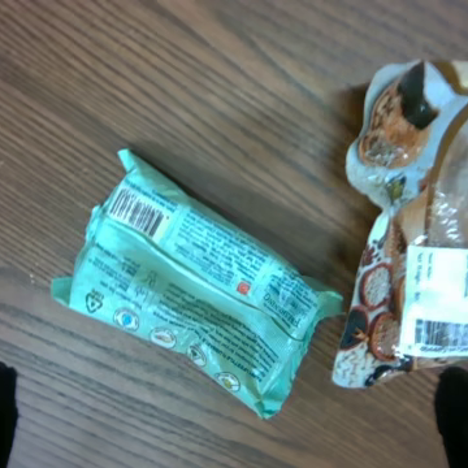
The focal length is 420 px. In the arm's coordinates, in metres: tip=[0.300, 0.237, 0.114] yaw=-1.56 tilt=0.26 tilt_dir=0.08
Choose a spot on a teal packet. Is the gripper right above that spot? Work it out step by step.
Teal packet: pixel (178, 280)
Spot straight below the gripper: (241, 271)
Offset right in the picture ≈ -0.029 m
Offset up in the picture ≈ -0.005 m
Picture right, in the arm's axes = (cos(yaw), sin(yaw)) = (cos(-1.56), sin(-1.56)) = (0.011, -1.000)
Picture up, in the arm's axes = (-sin(yaw), cos(yaw)) = (1.000, 0.011)
Move = offset right × picture right + offset up × picture up = -0.029 × (0.011, -1.000) + (-0.005) × (1.000, 0.011) = (-0.005, 0.029) m
Goal = tip + move = (0.300, 0.237) + (-0.005, 0.029) = (0.295, 0.266) m
Distance to move = √((-0.005)² + 0.029²) = 0.029 m
Lined up (within 0.02 m)? 0.029 ≥ 0.02, so no
